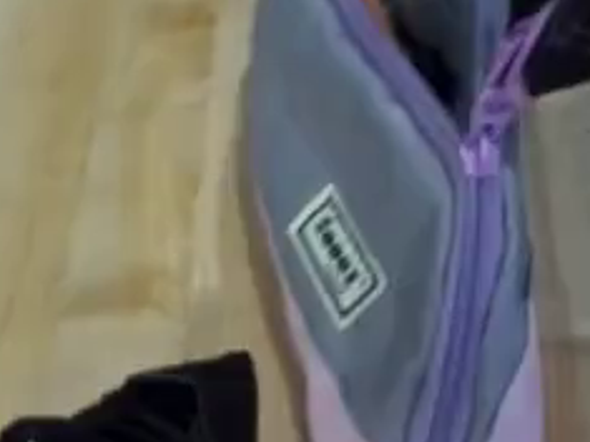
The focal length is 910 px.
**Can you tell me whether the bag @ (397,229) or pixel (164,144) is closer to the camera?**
The bag @ (397,229), I think.

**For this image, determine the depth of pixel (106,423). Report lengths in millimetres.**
The camera is 140 millimetres from pixel (106,423).

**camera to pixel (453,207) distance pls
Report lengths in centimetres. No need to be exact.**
Approximately 23 centimetres.

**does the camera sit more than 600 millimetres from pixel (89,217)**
Nope.

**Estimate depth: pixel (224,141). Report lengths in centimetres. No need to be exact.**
The camera is 38 centimetres from pixel (224,141).

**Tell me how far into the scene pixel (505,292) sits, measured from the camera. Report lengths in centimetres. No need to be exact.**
The camera is 24 centimetres from pixel (505,292).

